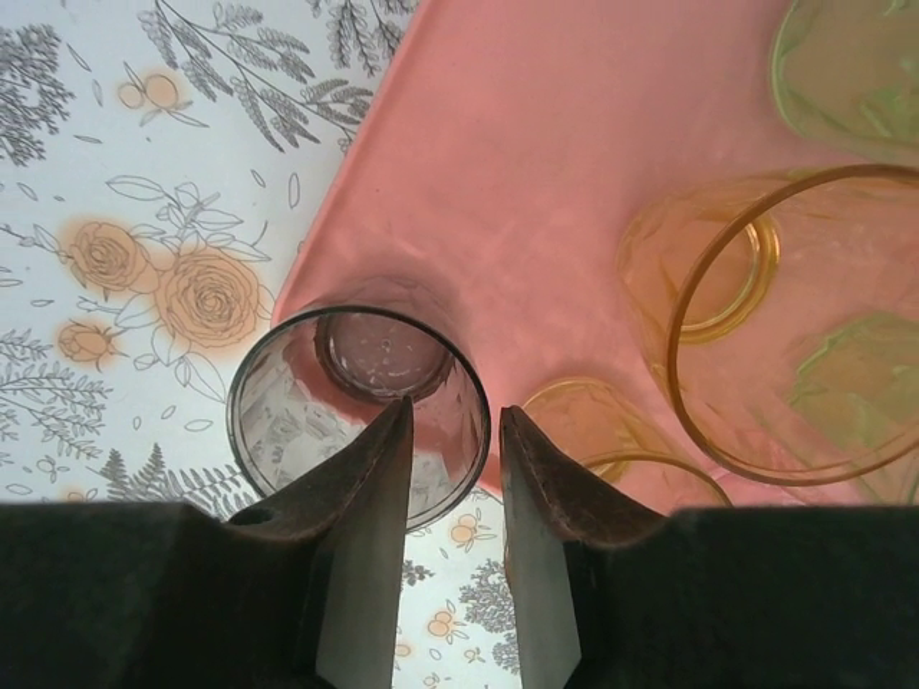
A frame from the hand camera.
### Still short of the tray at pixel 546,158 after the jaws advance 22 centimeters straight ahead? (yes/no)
no

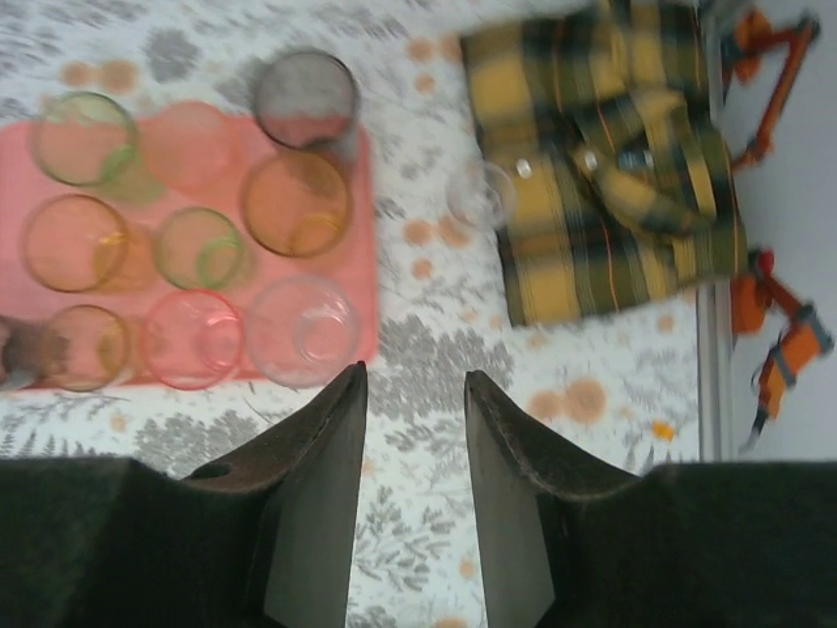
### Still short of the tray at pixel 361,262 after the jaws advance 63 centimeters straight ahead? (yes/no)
no

